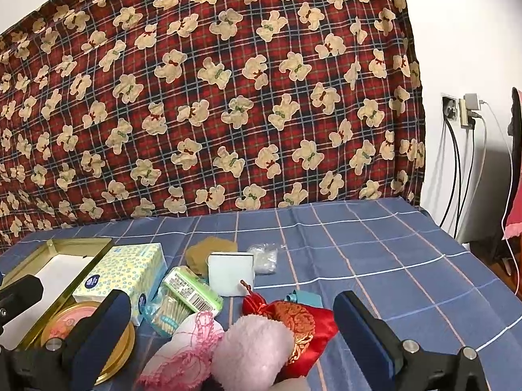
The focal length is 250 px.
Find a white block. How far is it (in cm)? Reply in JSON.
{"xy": [230, 272], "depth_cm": 30.8}
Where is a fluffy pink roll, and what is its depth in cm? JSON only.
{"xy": [252, 358], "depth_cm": 15.8}
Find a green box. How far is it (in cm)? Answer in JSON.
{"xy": [192, 294], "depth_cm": 25.4}
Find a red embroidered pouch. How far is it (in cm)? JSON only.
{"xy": [309, 326], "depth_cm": 19.6}
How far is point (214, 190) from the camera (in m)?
0.591
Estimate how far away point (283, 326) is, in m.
0.176
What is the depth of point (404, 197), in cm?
54.1
